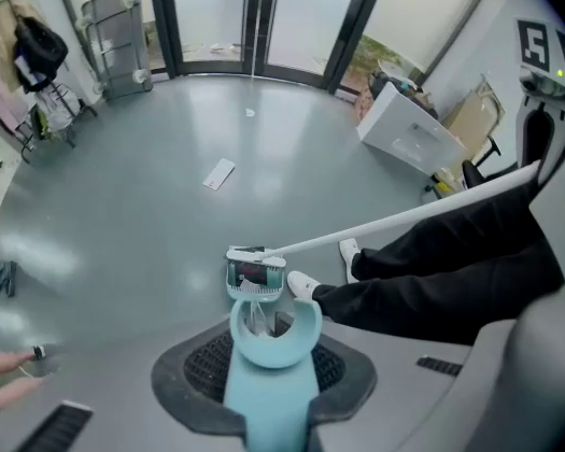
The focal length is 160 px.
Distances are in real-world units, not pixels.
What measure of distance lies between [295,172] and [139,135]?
1.15 m

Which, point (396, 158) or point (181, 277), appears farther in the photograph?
point (396, 158)

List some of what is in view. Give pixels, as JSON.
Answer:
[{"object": "dustpan", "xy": [255, 272]}]

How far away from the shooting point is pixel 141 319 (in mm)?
509

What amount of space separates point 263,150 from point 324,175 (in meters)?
0.43

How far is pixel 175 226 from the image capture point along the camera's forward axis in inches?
27.67

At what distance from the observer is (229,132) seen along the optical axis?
99.6 cm

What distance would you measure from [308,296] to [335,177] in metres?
0.80

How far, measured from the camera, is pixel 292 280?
2.417ft

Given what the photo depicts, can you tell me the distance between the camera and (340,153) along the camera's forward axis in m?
1.19

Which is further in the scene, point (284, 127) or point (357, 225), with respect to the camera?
point (284, 127)

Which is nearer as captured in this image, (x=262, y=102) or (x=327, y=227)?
(x=327, y=227)

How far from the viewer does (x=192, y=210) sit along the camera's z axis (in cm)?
75.3

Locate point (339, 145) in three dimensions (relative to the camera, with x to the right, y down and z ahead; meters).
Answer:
(0.466, -0.643, 1.229)

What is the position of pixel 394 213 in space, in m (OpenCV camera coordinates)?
(0.851, -0.101, 1.134)

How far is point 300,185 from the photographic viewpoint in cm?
97.7

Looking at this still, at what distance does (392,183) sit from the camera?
125.7cm

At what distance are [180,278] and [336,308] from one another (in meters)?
0.67
